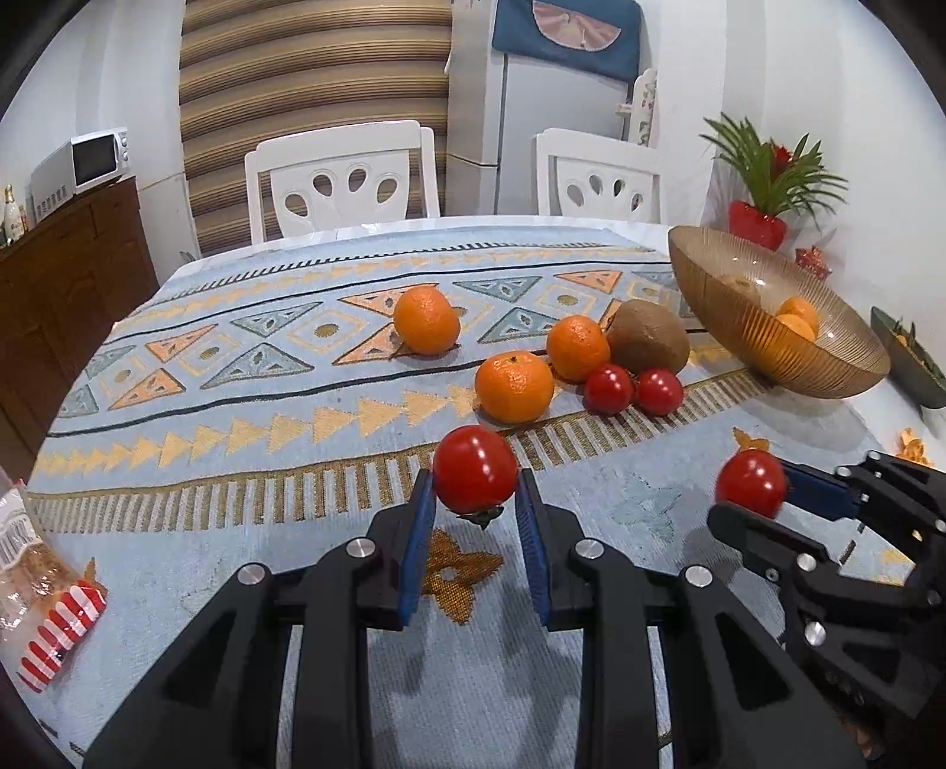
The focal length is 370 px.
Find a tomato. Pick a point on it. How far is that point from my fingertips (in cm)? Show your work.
Where the fingertips would meet: at (473, 485), depth: about 13.1 cm
Tomato: at (475, 471), depth: about 10.6 cm
Ahead = object depth - fingertip depth = 10.6 - 13.1 = -2.5 cm
Right of the fingertips: about 0.0 cm
Down from the fingertips: about -1.1 cm
Straight-line distance = sqrt(ahead^2 + right^2 + down^2) = sqrt((-2.5)^2 + 0.0^2 + (-1.1)^2) = 2.7 cm
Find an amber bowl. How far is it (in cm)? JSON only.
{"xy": [763, 349], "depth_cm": 19.8}
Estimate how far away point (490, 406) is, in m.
0.187
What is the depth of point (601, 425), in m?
0.199
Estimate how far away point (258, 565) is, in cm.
6.4
